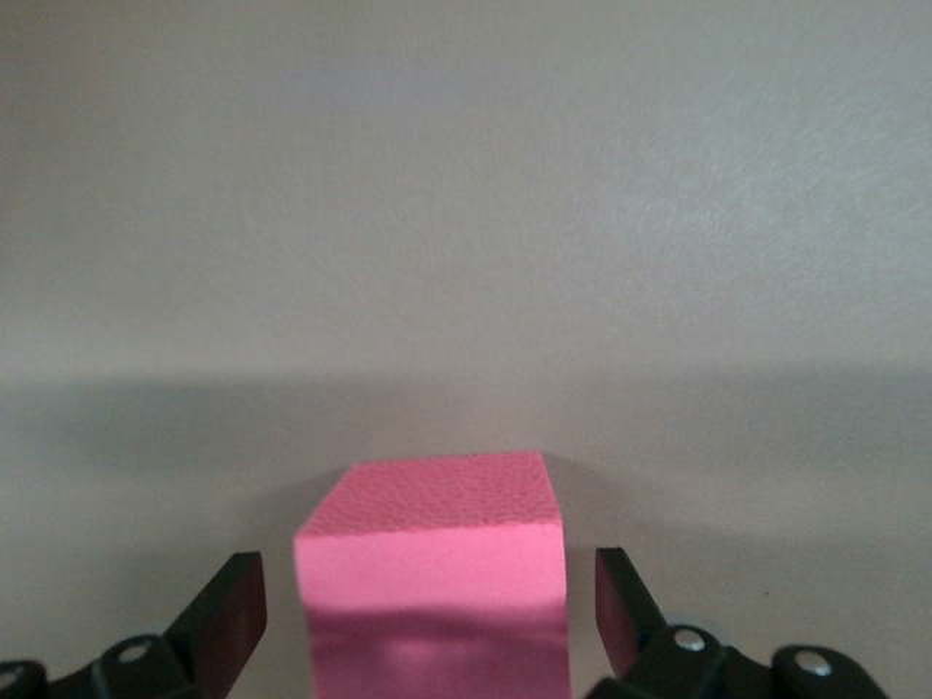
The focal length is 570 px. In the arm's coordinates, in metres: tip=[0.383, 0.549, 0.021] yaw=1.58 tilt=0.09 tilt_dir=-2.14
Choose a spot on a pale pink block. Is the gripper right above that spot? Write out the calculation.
Pale pink block: at (431, 567)
Going straight down, the gripper lands at: (432, 556)
Error right in the picture ≈ 0.006 m
Error up in the picture ≈ 0.016 m
Picture right, in the arm's axes = (cos(yaw), sin(yaw)) = (cos(1.58), sin(1.58)) = (-0.009, 1.000)
Picture up, in the arm's axes = (-sin(yaw), cos(yaw)) = (-1.000, -0.009)
Move = error right × picture right + error up × picture up = 0.006 × (-0.009, 1.000) + 0.016 × (-1.000, -0.009) = (-0.016, 0.006) m
Goal = tip + move = (0.383, 0.549) + (-0.016, 0.006) = (0.367, 0.555) m
Distance to move = √((-0.016)² + 0.006²) = 0.017 m
Lined up (within 0.02 m)? 0.017 < 0.02, so yes
